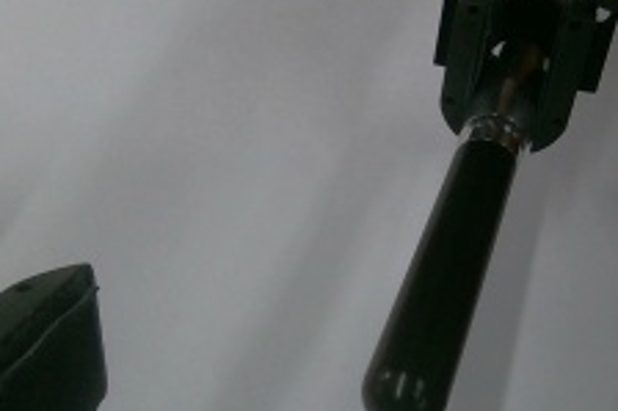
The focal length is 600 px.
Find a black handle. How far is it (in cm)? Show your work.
Position in the image: (423, 337)
Endpoints: (407, 276), (476, 297)
Apparent size = √((476 − 407)² + (297 − 276)²) = 72 px
Physical size ≈ 1.5 cm
Depth = focal length × physical size ÷ apparent size = 600 × 1.5 ÷ 72 = 12.5 cm
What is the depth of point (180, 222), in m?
0.240
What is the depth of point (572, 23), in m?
0.157
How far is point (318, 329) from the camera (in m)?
0.215
